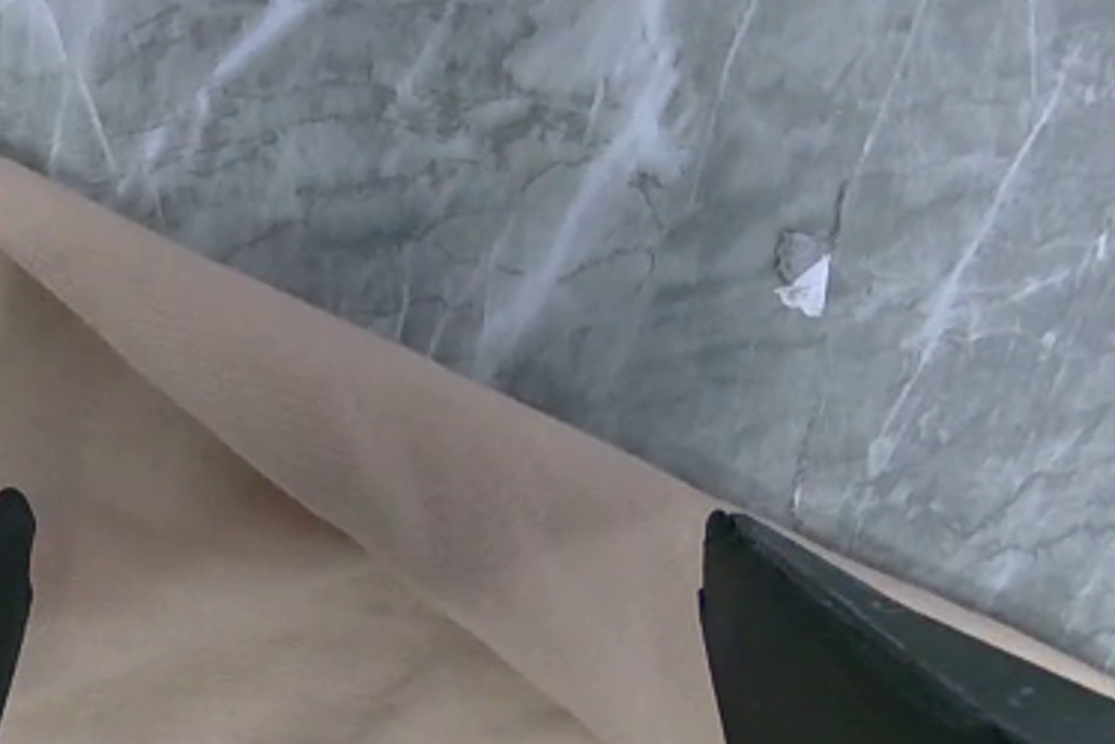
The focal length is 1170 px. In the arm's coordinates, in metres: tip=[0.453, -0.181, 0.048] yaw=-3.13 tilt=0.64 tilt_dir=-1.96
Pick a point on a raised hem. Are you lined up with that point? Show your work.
Raised hem: at (357, 419)
Where the gripper would land, going straight down: (313, 450)
Gap right in the image ≈ 0.006 m
Gap up in the image ≈ 0.005 m
Image right, in the arm's axes = (cos(yaw), sin(yaw)) = (cos(-3.13), sin(-3.13)) = (-1.000, -0.012)
Image up, in the arm's axes = (-sin(yaw), cos(yaw)) = (0.012, -1.000)
Move = gap right × image right + gap up × image up = 0.006 × (-1.000, -0.012) + 0.005 × (0.012, -1.000) = (-0.006, -0.005) m
Target = tip + move = (0.453, -0.181) + (-0.006, -0.005) = (0.447, -0.186) m
Length of the move = √((-0.006)² + (-0.005)²) = 0.008 m
Lined up (within 0.02 m)? 0.008 < 0.02, so yes
